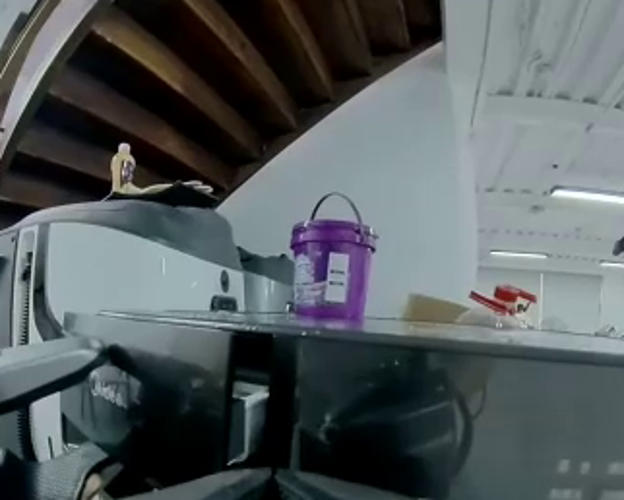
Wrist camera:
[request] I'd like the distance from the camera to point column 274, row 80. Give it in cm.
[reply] I'd estimate 150.3 cm.
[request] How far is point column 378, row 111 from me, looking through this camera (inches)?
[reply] 67.7 in.
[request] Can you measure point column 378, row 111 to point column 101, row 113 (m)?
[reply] Looks like 1.418 m.
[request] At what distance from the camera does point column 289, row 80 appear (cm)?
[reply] Its depth is about 157.0 cm.
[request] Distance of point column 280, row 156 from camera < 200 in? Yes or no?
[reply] Yes.
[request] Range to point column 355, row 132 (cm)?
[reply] The depth is 173.4 cm.
